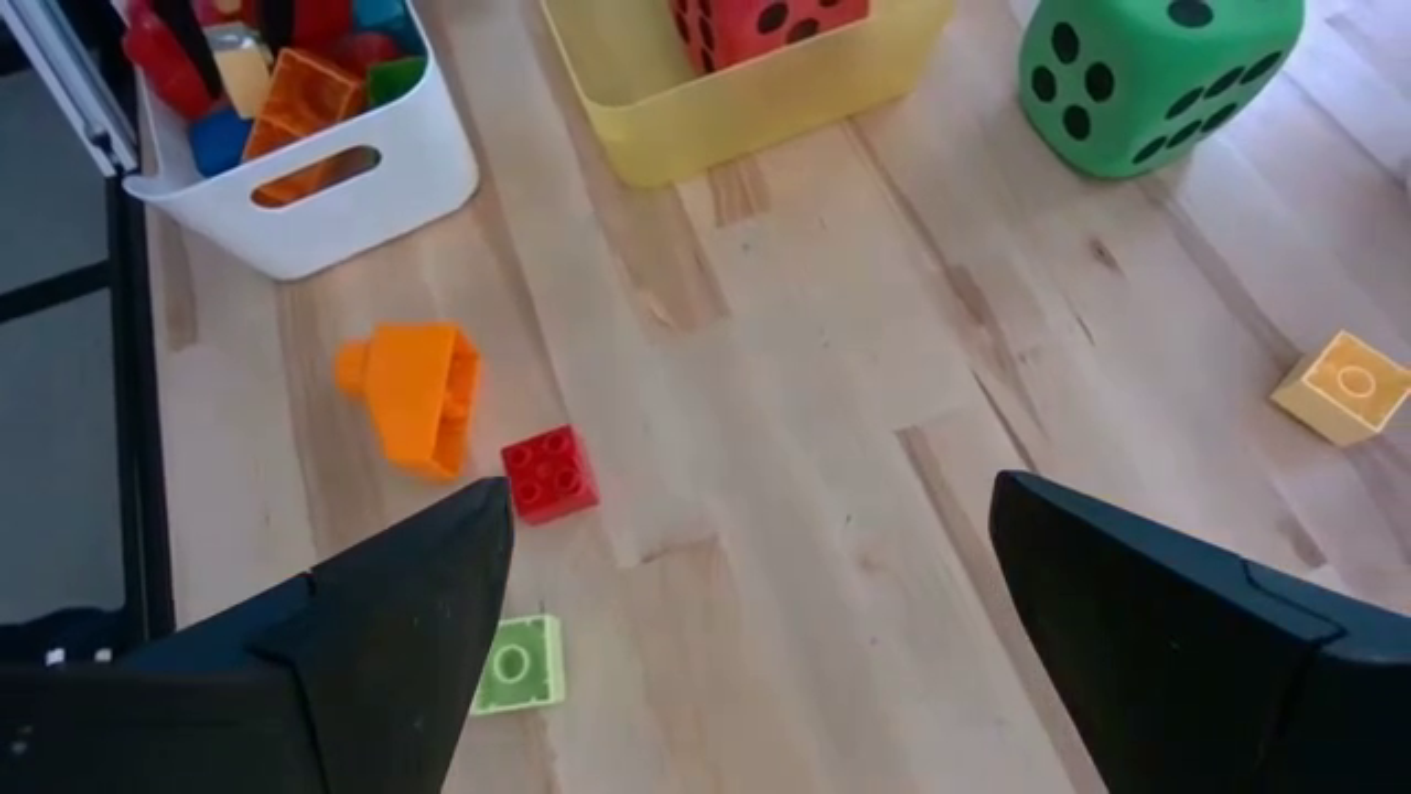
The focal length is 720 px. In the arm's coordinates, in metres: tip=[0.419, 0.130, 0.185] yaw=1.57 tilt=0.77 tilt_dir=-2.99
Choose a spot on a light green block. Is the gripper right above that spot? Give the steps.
Light green block: pixel (521, 676)
Spot straight below the gripper: (801, 626)
Error right in the picture ~ -0.103 m
Error up in the picture ~ -0.019 m
Picture right, in the arm's axes = (cos(yaw), sin(yaw)) = (cos(1.57), sin(1.57)) = (0.001, 1.000)
Picture up, in the arm's axes = (-sin(yaw), cos(yaw)) = (-1.000, 0.001)
Move = error right * picture right + error up * picture up = -0.103 * (0.001, 1.000) + (-0.019) * (-1.000, 0.001) = (0.019, -0.103) m
Goal = tip + move = (0.419, 0.130) + (0.019, -0.103) = (0.438, 0.027) m
Distance to move = sqrt(0.019**2 + (-0.103)**2) = 0.105 m
Lined up (within 0.02 m)? 0.105 >= 0.02, so no
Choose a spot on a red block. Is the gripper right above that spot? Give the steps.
Red block: pixel (545, 462)
Spot straight below the gripper: (801, 626)
Error right in the picture ~ -0.101 m
Error up in the picture ~ 0.064 m
Picture right, in the arm's axes = (cos(yaw), sin(yaw)) = (cos(1.57), sin(1.57)) = (0.001, 1.000)
Picture up, in the arm's axes = (-sin(yaw), cos(yaw)) = (-1.000, 0.001)
Move = error right * picture right + error up * picture up = -0.101 * (0.001, 1.000) + 0.064 * (-1.000, 0.001) = (-0.064, -0.101) m
Goal = tip + move = (0.419, 0.130) + (-0.064, -0.101) = (0.355, 0.029) m
Distance to move = sqrt((-0.064)**2 + (-0.101)**2) = 0.120 m
Lined up (within 0.02 m)? 0.120 >= 0.02, so no
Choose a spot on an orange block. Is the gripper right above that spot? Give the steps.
Orange block: pixel (408, 371)
Spot straight below the gripper: (801, 626)
Error right in the picture ~ -0.158 m
Error up in the picture ~ 0.101 m
Picture right, in the arm's axes = (cos(yaw), sin(yaw)) = (cos(1.57), sin(1.57)) = (0.001, 1.000)
Picture up, in the arm's axes = (-sin(yaw), cos(yaw)) = (-1.000, 0.001)
Move = error right * picture right + error up * picture up = -0.158 * (0.001, 1.000) + 0.101 * (-1.000, 0.001) = (-0.101, -0.158) m
Goal = tip + move = (0.419, 0.130) + (-0.101, -0.158) = (0.318, -0.028) m
Distance to move = sqrt((-0.101)**2 + (-0.158)**2) = 0.188 m
Lined up (within 0.02 m)? 0.188 >= 0.02, so no
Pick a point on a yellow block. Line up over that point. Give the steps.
Yellow block: pixel (1345, 387)
Spot straight below the gripper: (801, 626)
Error right in the picture ~ 0.217 m
Error up in the picture ~ 0.084 m
Picture right, in the arm's axes = (cos(yaw), sin(yaw)) = (cos(1.57), sin(1.57)) = (0.001, 1.000)
Picture up, in the arm's axes = (-sin(yaw), cos(yaw)) = (-1.000, 0.001)
Move = error right * picture right + error up * picture up = 0.217 * (0.001, 1.000) + 0.084 * (-1.000, 0.001) = (-0.084, 0.217) m
Goal = tip + move = (0.419, 0.130) + (-0.084, 0.217) = (0.335, 0.347) m
Distance to move = sqrt((-0.084)**2 + 0.217**2) = 0.233 m
Lined up to begin with (within 0.02 m)? 0.233 >= 0.02, so no
